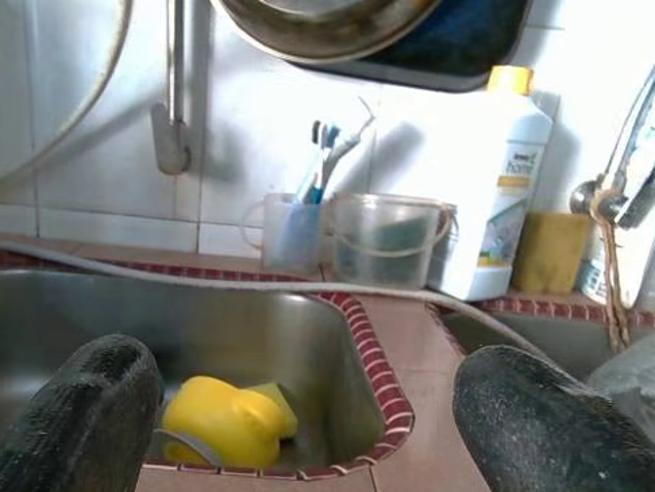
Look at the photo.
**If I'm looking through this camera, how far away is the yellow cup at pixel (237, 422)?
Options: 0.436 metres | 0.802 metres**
0.436 metres

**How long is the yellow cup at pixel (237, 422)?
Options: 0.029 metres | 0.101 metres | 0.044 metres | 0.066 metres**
0.101 metres

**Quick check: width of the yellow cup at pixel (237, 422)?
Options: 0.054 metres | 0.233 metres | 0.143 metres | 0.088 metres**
0.054 metres

